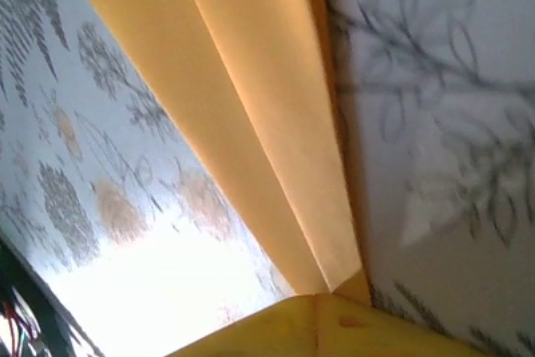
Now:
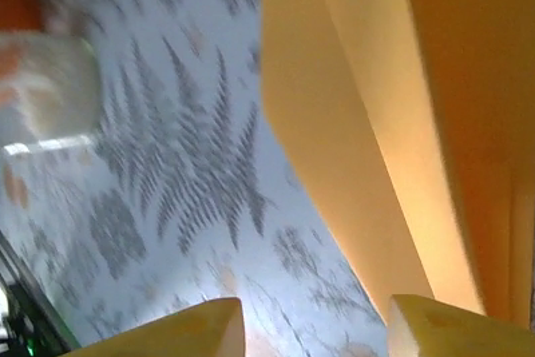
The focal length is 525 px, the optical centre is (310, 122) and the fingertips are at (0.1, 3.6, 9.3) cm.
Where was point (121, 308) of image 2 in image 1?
[14, 189]
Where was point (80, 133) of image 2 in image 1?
out of view
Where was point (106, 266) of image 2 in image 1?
out of view
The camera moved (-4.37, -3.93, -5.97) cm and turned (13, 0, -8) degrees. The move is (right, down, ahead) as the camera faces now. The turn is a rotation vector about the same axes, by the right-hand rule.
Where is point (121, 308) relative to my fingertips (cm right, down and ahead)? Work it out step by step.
In image 1: (14, 189)
Lens distortion: small
Without the rotation = (14, 189) rotated by (-13, 0, 8) degrees = (-15, 270)
Disparity in x = -15 - 121 = -136 px
Pixels from centre = -15 - 310 = -325 px
Depth = (focal length * move right - pixels from centre * move ahead) / disparity = (525 * (-4.37) - (-325) * (-5.97)) / (-136) = (-2294.25 - 1940.25) / (-136) = -4234.5 / (-136) = 31.1 cm
Right of the camera = (x - centre x) * depth / focal length = (121 - 310) * 31.1 / 525 = -11.2 cm
Down from the camera = (y - centre y) * depth / focal length = (308 - 122) * 31.1 / 525 = 11.0 cm
Offset = (right, down, depth) - fingertips = (-11.2, 11.0, 31.1) - (0.1, 3.6, 9.3) = (-11.3, 7.4, 21.8) cm
Between the fingers? no
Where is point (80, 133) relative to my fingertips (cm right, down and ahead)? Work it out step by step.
In image 1: out of view, so can't triangulate
Depth by eye: about 29.5 cm
Right of the camera = (x - centre x) * depth / focal length = (80 - 310) * 29.5 / 525 = -12.9 cm
Down from the camera = (y - centre y) * depth / focal length = (133 - 122) * 29.5 / 525 = 0.6 cm
Offset = (right, down, depth) - fingertips = (-12.9, 0.6, 29.5) - (0.1, 3.6, 9.3) = (-13.0, -3.0, 20.2) cm
Between the fingers? no
